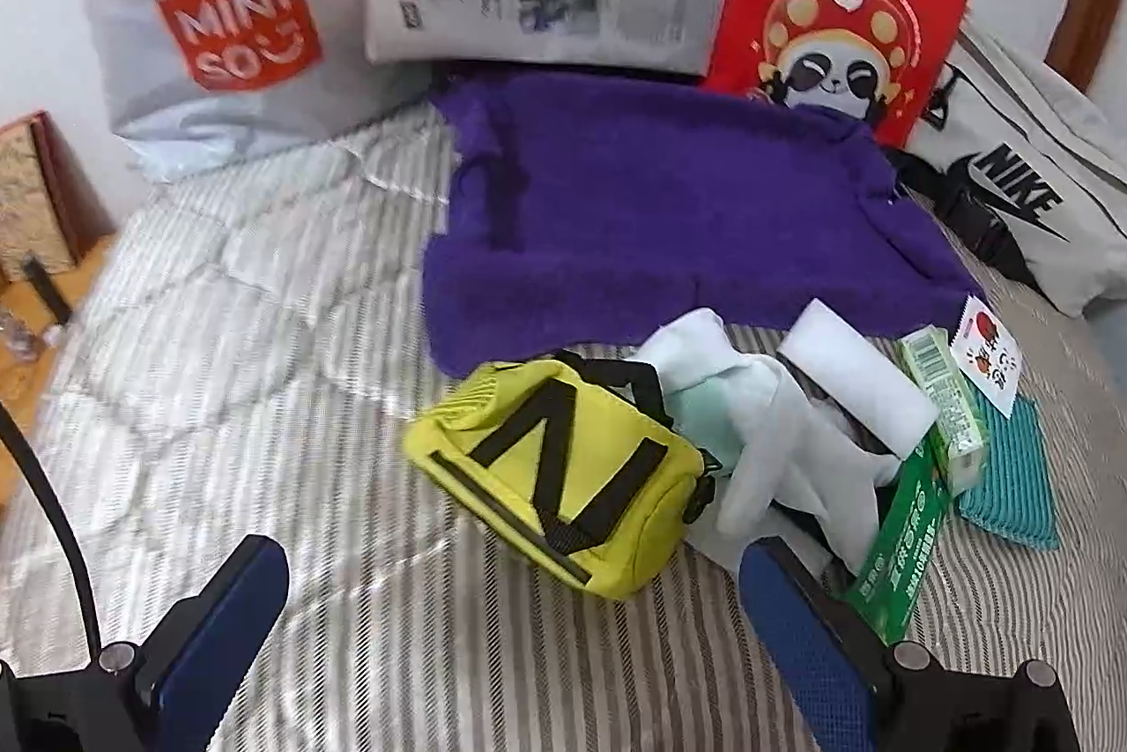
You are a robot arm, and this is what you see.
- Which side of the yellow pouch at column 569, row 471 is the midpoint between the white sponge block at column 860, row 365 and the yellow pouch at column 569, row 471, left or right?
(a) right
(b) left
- (a)
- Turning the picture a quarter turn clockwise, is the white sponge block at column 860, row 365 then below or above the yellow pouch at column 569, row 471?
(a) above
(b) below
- (b)
